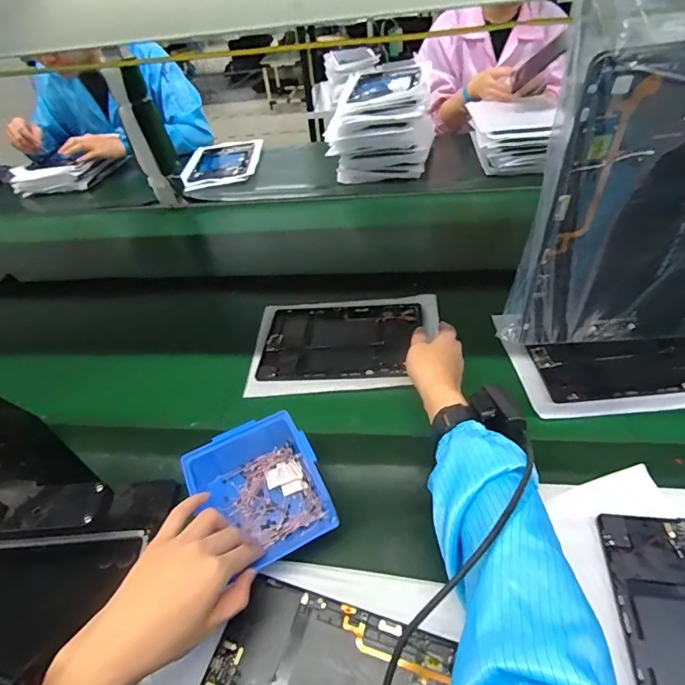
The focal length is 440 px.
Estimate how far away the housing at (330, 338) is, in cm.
65.9
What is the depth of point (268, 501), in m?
0.424
